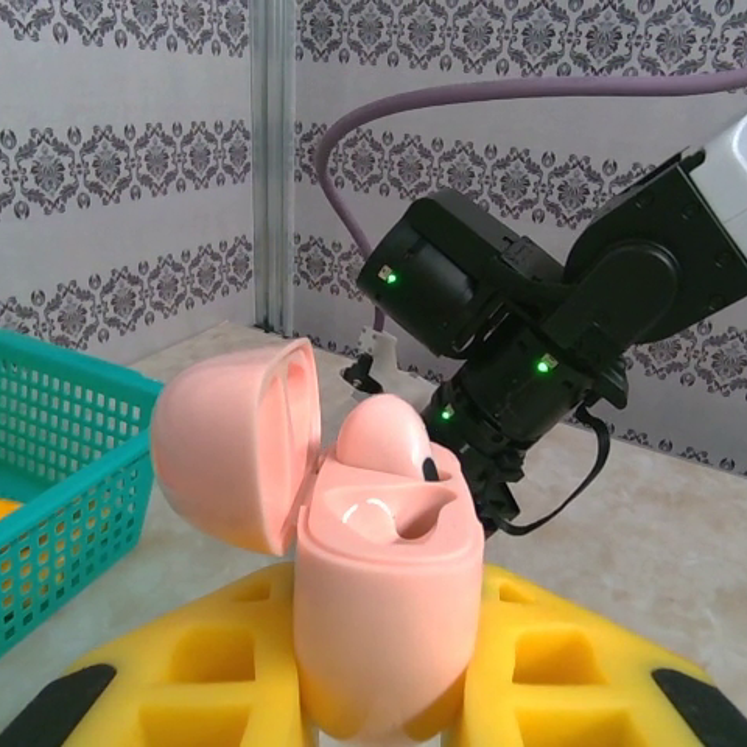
**Question:** Compared to the rounded pale pink earbud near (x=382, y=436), is the basket near (x=61, y=416) more to the left or to the right in this photo?
**Answer:** left

**Question:** right or left: where does the basket near (x=61, y=416) have to go to get to the pink charging case near (x=389, y=559)?
**Answer:** right

**Question:** Does the rounded pale pink earbud have to move farther from or closer to the camera to get to the basket near (x=61, y=416)?
**Answer:** farther

